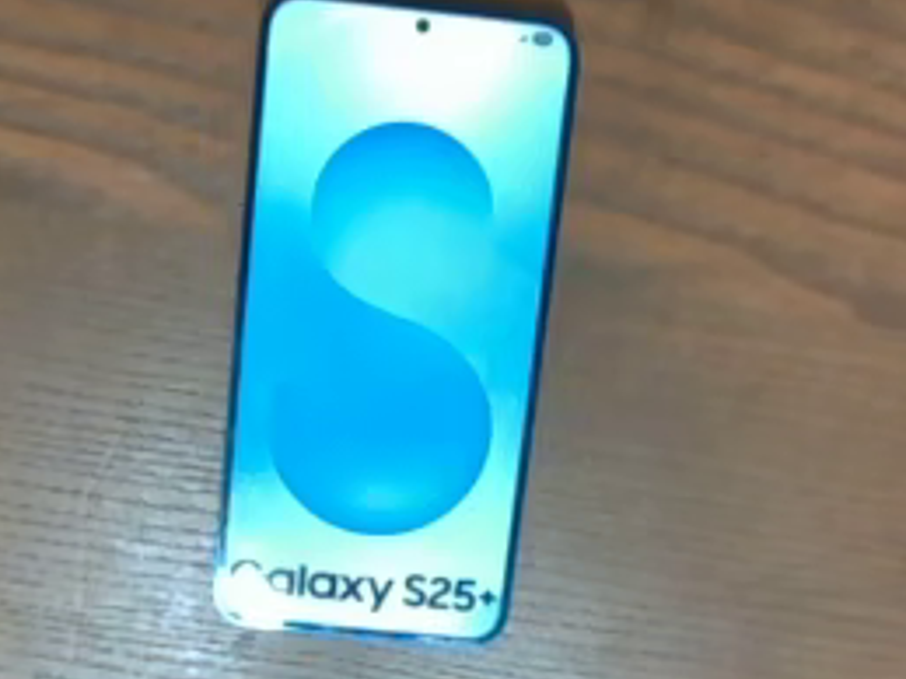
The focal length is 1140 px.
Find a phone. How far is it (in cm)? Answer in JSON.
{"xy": [418, 82], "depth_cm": 26.7}
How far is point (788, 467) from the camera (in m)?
0.300
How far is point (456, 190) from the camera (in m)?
0.272
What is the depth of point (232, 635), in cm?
29.9
